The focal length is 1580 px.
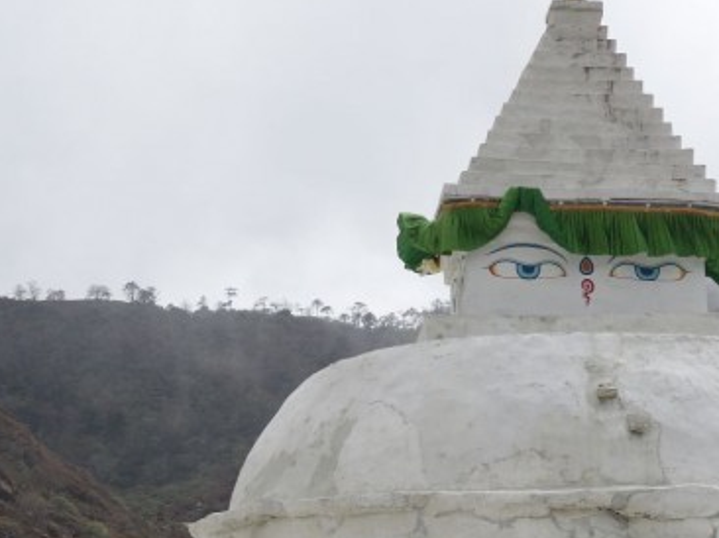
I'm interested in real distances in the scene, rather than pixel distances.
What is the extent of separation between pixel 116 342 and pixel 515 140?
197 ft

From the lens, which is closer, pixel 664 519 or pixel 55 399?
pixel 664 519

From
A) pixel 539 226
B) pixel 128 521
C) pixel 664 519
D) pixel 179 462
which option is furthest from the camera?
pixel 179 462

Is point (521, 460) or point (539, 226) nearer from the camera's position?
point (521, 460)

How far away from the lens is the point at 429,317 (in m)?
14.4

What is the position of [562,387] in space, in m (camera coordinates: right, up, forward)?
(1.63, -0.96, 12.74)

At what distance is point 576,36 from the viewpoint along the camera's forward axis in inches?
617

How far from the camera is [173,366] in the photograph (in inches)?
2791

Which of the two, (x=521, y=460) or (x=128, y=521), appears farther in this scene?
(x=128, y=521)

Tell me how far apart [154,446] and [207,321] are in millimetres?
15516

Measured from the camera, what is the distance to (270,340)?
244ft

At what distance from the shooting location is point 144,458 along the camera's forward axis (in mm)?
62435

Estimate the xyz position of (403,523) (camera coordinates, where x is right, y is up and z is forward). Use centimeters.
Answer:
(35, -200, 1234)

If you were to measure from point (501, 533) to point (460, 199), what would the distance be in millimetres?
3748

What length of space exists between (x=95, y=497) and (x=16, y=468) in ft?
9.02

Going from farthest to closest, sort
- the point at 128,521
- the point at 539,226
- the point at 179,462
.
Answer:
the point at 179,462
the point at 128,521
the point at 539,226

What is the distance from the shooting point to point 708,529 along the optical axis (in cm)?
1207

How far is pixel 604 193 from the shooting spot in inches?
582

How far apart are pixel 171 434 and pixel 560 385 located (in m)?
52.0

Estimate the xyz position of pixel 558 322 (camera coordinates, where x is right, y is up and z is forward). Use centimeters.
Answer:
(181, -50, 1449)

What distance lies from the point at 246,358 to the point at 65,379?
8.30 meters

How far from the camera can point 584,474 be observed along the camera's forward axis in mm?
12430

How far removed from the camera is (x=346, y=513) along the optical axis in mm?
12598
